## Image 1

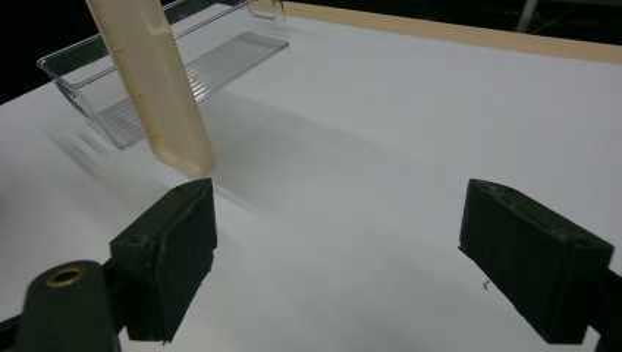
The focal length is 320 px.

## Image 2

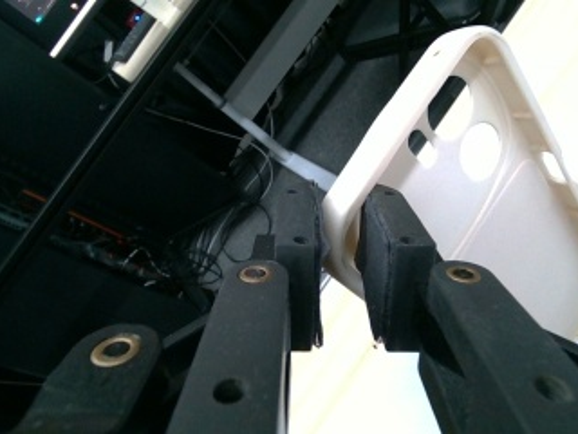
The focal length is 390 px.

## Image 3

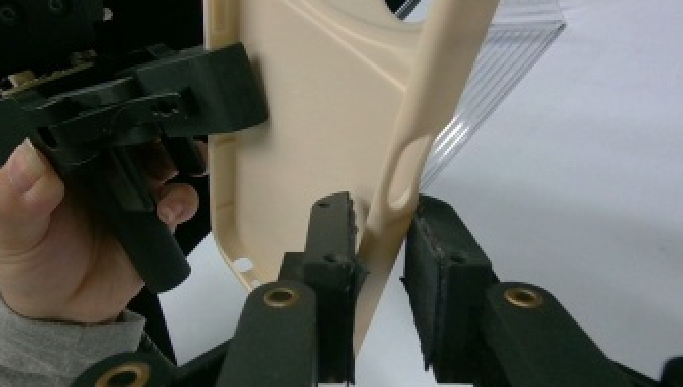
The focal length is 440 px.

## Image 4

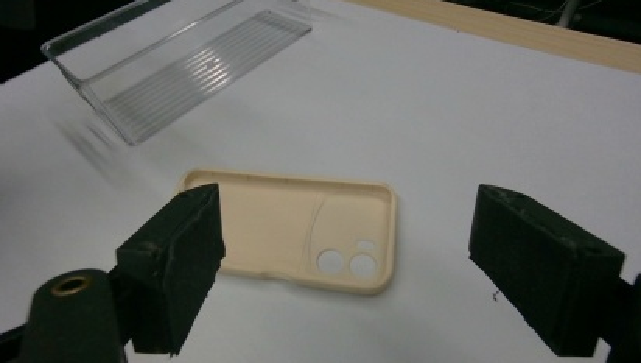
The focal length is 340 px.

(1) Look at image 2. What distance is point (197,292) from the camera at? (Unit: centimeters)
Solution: Depth: 150.0 centimeters.
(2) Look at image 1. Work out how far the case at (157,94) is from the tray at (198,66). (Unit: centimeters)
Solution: About 23.4 centimeters.
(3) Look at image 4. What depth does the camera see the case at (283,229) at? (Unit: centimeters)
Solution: 24.2 centimeters, roughly.
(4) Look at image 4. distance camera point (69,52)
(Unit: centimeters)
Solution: 32.8 centimeters or so.
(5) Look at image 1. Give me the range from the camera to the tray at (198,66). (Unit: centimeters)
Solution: Maybe 41.4 centimeters.
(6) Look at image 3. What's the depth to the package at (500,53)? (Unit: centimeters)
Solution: Roughly 36.7 centimeters.
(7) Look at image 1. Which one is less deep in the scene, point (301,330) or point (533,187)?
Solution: That would be point (301,330).
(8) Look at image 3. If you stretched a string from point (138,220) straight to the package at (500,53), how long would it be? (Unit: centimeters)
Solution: That's roughly 30.8 centimeters.
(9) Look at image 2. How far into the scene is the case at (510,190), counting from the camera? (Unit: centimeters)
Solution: 16.9 centimeters, roughly.
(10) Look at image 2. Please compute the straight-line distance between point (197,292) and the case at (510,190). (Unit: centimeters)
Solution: 143.2 centimeters or so.
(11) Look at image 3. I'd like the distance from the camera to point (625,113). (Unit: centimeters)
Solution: I'd say 25.0 centimeters.
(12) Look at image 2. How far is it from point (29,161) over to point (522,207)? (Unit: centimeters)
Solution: Straight line: 162.7 centimeters.
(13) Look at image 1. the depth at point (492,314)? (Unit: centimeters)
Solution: The camera is 16.7 centimeters from point (492,314).
